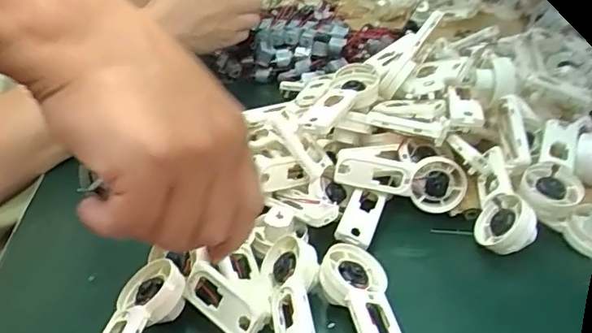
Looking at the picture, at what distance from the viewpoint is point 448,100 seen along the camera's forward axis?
0.440 m

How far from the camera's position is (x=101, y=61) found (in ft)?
0.732

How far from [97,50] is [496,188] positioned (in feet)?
0.952

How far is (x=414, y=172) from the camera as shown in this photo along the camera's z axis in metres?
0.403

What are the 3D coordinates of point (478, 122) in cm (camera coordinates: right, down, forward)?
(13.5, -3.3, 41.9)

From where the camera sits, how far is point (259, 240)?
1.271 feet

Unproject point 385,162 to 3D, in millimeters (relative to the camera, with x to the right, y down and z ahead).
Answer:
(65, -3, 411)

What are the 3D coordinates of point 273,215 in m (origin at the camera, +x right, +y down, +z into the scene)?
(-0.015, 0.034, 0.389)

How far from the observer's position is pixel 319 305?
0.352 m

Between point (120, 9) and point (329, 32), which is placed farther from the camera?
point (329, 32)

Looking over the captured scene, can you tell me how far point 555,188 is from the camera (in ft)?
1.272

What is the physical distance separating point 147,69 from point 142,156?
0.134ft

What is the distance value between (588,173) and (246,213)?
0.940 ft

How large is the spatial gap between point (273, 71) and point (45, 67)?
468mm

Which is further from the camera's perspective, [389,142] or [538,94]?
[538,94]

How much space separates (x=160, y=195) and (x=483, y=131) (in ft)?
1.008

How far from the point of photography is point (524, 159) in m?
0.395

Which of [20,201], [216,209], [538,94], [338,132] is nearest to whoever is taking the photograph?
[216,209]

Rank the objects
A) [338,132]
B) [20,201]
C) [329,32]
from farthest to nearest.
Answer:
[329,32] > [20,201] > [338,132]

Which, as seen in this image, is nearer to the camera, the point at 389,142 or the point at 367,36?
the point at 389,142

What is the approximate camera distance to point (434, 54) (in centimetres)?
52.3

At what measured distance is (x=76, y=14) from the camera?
0.730 feet

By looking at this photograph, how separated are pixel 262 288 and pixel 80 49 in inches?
7.27
